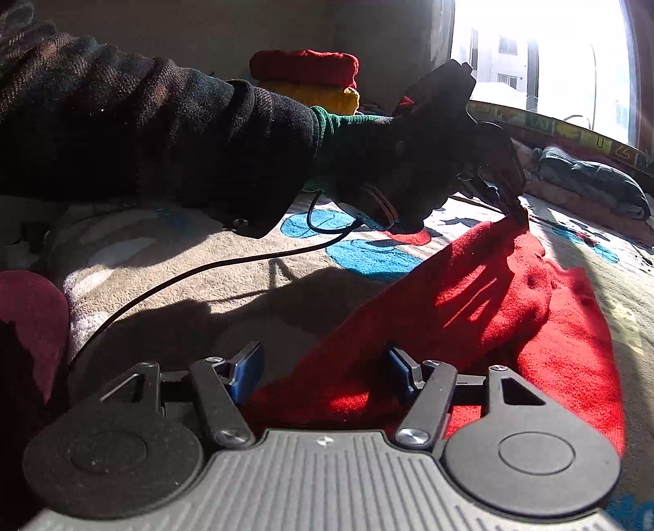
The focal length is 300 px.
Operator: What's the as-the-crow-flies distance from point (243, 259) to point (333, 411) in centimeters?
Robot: 18.7 cm
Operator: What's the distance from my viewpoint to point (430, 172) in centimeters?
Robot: 23.6 cm
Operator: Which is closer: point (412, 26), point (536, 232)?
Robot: Point (536, 232)
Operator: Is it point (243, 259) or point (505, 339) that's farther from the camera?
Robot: Point (243, 259)
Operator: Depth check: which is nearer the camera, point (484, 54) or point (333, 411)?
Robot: Point (333, 411)
